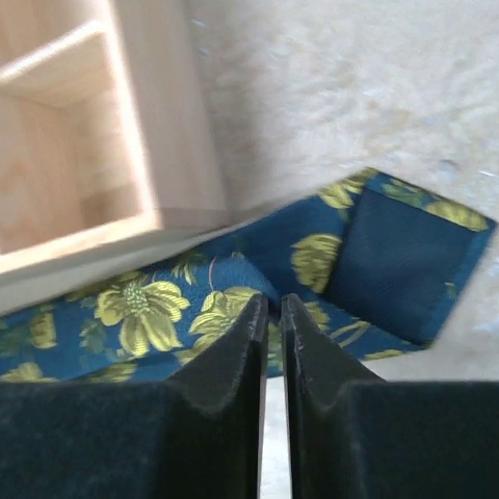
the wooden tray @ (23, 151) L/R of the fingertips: left
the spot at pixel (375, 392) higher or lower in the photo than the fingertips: lower
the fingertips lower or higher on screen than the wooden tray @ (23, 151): lower
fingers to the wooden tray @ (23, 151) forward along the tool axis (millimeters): 79
